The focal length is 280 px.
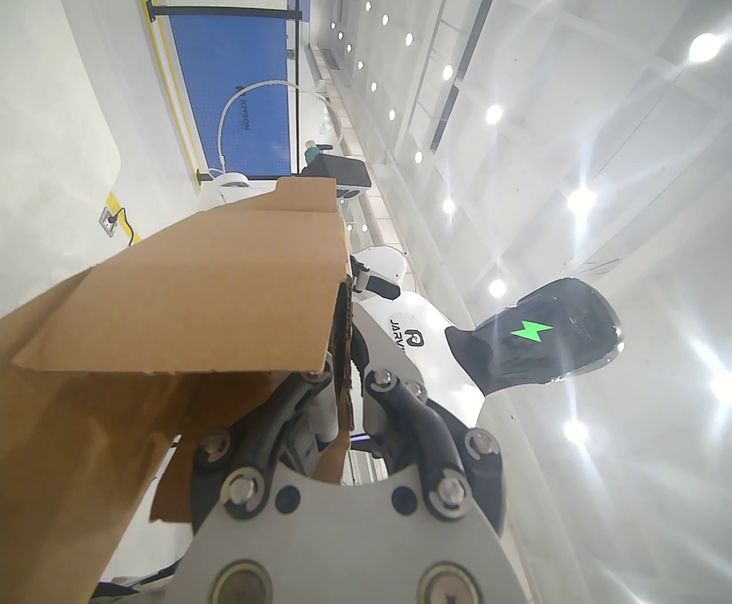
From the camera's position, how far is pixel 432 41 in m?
4.554

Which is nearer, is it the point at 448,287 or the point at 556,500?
the point at 556,500

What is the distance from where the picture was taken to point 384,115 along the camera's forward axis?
610.3 cm

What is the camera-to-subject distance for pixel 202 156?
299.6cm

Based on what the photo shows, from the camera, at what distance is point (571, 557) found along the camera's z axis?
322.1 centimetres

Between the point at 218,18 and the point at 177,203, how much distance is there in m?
1.560

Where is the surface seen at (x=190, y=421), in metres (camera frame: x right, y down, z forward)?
(-0.063, 0.045, 0.106)

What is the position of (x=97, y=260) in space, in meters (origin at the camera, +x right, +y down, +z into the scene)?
(-1.291, -0.241, 1.331)

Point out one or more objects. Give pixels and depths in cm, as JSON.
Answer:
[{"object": "cardboard", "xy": [189, 296], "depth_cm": 7.0}]

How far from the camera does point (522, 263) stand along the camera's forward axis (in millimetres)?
4048

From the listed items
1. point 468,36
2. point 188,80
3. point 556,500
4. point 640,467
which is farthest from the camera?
point 468,36

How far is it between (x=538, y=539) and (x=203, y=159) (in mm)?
6691

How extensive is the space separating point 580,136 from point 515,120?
0.992 meters

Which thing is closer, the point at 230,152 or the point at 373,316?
the point at 373,316

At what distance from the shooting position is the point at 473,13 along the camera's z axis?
3754 mm

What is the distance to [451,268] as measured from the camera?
16.667ft

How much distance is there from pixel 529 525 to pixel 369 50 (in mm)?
9589

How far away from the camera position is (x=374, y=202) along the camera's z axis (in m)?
6.403
